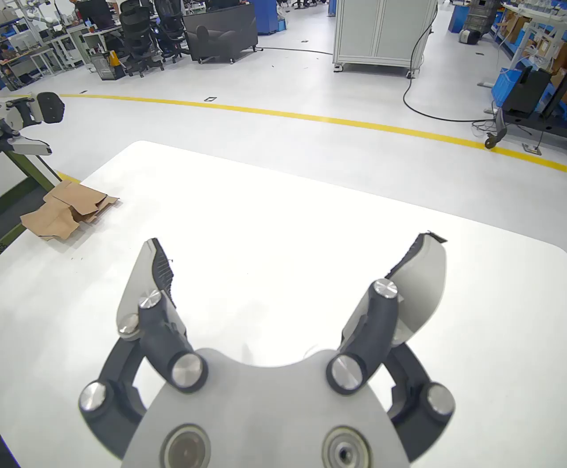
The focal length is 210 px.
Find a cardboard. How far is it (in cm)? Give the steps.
Position in the image: (69, 204)
Edge pixels: (37, 235), (92, 188)
Apparent span = sqrt((92 - 37)^2 + (235 - 188)^2) = 72 px
True span: about 14.3 cm
Depth = focal length * true span / apparent span = 210 * 14.3 / 72 = 41.7 cm
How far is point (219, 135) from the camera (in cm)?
178.4
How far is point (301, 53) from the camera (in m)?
3.078
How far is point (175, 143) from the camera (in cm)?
175.9
